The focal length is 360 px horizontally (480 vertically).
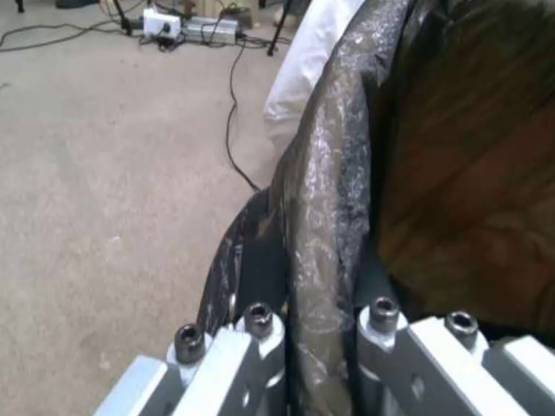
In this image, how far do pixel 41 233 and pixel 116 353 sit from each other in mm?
328

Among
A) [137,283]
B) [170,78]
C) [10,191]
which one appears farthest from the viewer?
[170,78]

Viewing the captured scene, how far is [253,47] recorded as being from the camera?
67.87 inches

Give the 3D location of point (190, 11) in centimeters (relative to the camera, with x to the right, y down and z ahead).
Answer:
(-46.5, -79.0, 191.5)

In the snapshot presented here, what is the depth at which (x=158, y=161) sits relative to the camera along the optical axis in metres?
1.000

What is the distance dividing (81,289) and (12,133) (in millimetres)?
583

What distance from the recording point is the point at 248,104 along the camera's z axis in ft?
4.254

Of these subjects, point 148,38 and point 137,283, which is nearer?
point 137,283

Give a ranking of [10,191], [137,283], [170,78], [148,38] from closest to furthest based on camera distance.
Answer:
1. [137,283]
2. [10,191]
3. [170,78]
4. [148,38]

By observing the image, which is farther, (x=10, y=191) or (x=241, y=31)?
(x=241, y=31)

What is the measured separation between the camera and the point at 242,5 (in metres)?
1.850

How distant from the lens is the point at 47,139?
1.014 metres

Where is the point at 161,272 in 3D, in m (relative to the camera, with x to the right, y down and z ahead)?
(-0.238, 0.100, 0.727)

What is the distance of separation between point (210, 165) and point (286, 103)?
28.2 centimetres

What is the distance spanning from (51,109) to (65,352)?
78.5 cm

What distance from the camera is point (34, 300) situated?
25.51 inches

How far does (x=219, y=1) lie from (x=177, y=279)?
1.366 metres

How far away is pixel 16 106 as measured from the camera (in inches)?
44.18

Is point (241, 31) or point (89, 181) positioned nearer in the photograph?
point (89, 181)

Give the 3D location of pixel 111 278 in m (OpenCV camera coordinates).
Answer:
(-0.331, 0.106, 0.702)

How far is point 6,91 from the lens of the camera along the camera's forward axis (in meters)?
1.182

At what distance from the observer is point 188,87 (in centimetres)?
134.8

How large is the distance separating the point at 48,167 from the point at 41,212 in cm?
15.9
